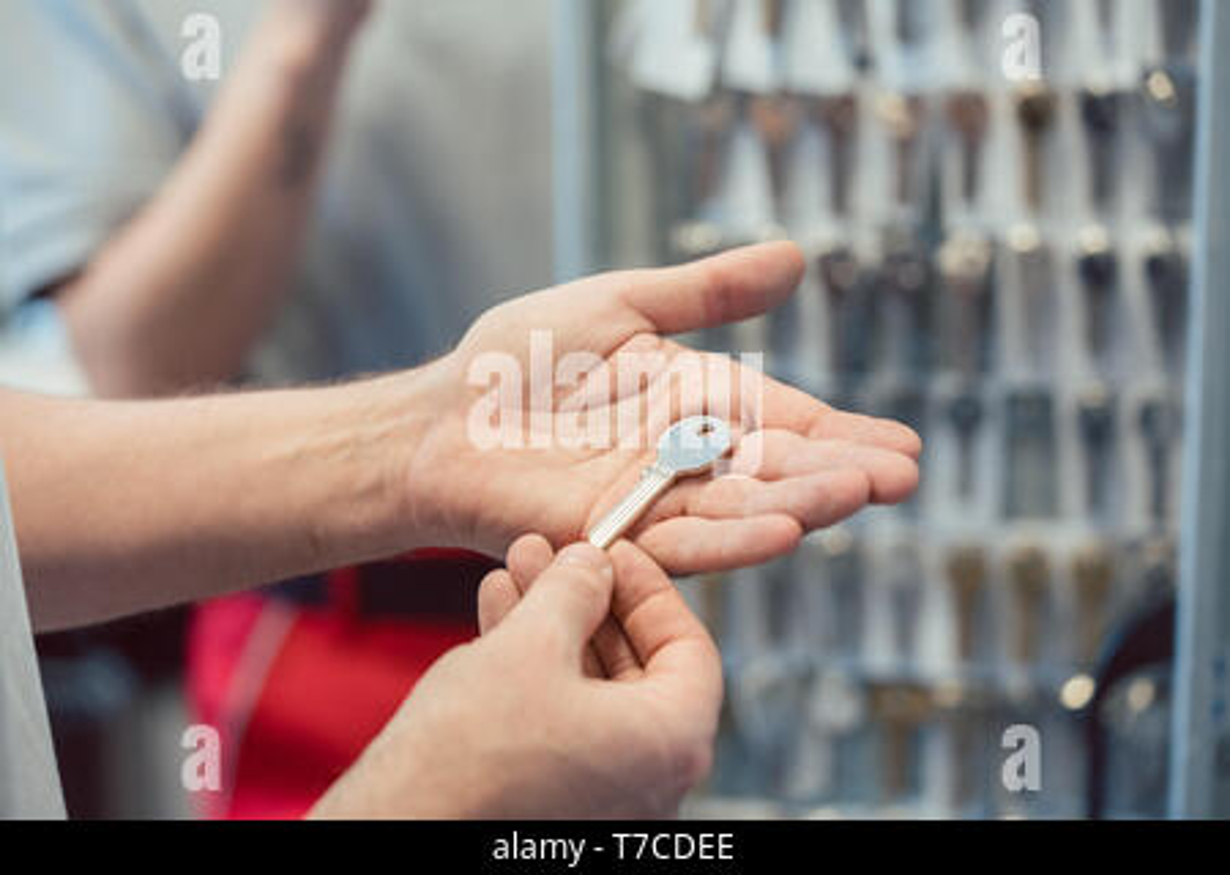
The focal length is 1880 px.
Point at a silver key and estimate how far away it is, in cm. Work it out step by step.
Location: (665, 471)
Endpoints: (594, 545), (720, 419)
Size in the image = √((720 − 594)² + (545 − 419)²) = 178 px
Physical size ≈ 5.5 cm
Distance = focal length × physical size ÷ size in the image = 1880 × 5.5 ÷ 178 = 58.1 cm
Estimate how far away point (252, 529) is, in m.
0.653
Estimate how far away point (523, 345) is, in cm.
60.1
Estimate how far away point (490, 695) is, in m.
0.484
